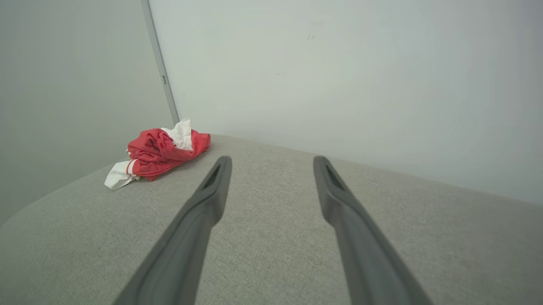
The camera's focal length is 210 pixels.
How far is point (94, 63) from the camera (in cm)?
70.7
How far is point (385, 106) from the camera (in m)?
0.493
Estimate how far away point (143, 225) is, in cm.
29.2
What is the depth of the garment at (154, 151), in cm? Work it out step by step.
Actual size ≈ 21.2 cm
Edges: (106, 178), (195, 130)
Size in the image = √((195 − 106)² + (178 − 130)²) = 101 px
Distance from the camera = focal length × actual size ÷ size in the image = 210 × 21.2 ÷ 101 = 44.1 cm
